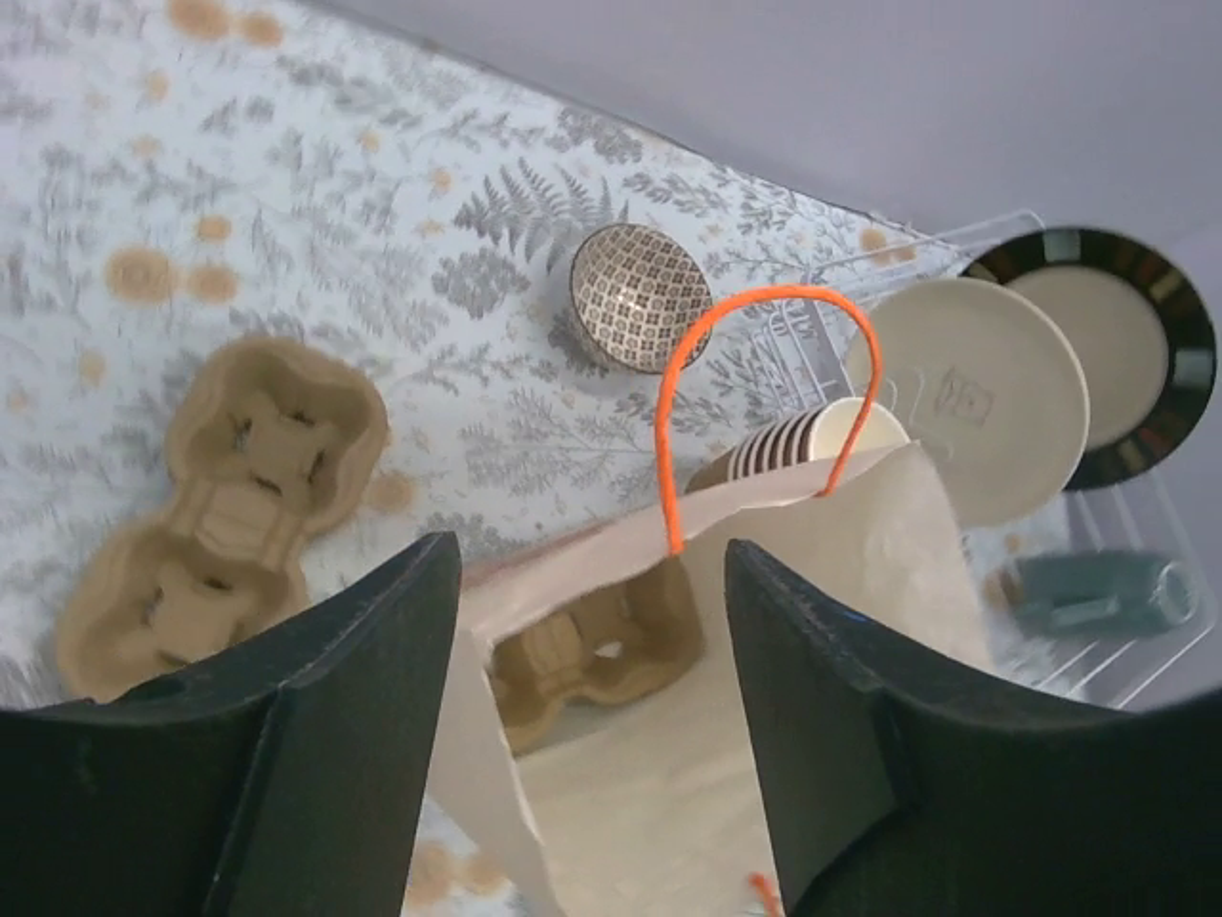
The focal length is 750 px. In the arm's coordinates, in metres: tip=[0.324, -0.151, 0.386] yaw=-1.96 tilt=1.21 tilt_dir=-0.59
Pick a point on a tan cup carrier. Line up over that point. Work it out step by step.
Tan cup carrier: pixel (590, 654)
Where the gripper would land: (332, 639)
Error right in the picture ~ 0.169 m
Error up in the picture ~ -0.005 m
Picture right, in the arm's axes = (cos(yaw), sin(yaw)) = (cos(-1.96), sin(-1.96)) = (-0.379, -0.925)
Picture up, in the arm's axes = (-sin(yaw), cos(yaw)) = (0.925, -0.379)
Move = error right * picture right + error up * picture up = 0.169 * (-0.379, -0.925) + (-0.005) * (0.925, -0.379) = (-0.069, -0.154) m
Goal = tip + move = (0.324, -0.151) + (-0.069, -0.154) = (0.255, -0.305) m
Distance to move = sqrt((-0.069)**2 + (-0.154)**2) = 0.169 m
Lined up to begin with (within 0.02 m)? 0.169 >= 0.02, so no
